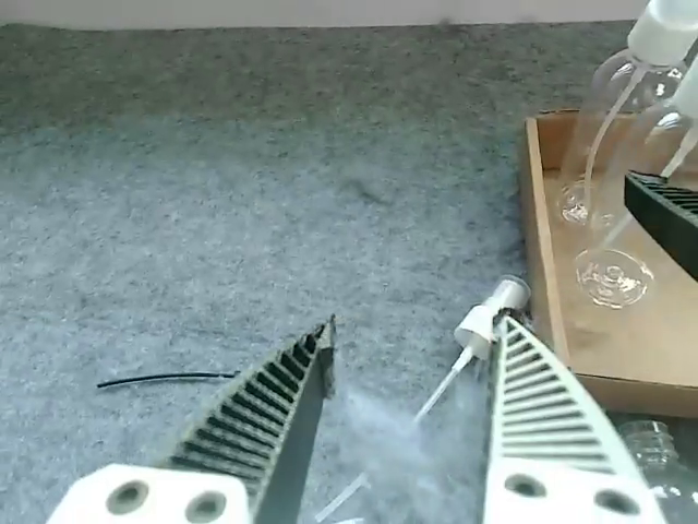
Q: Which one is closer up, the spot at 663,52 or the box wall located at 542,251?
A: spot at 663,52
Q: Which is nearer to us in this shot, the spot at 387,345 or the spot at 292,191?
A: spot at 387,345
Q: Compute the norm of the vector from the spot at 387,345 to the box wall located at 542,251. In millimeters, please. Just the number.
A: 88
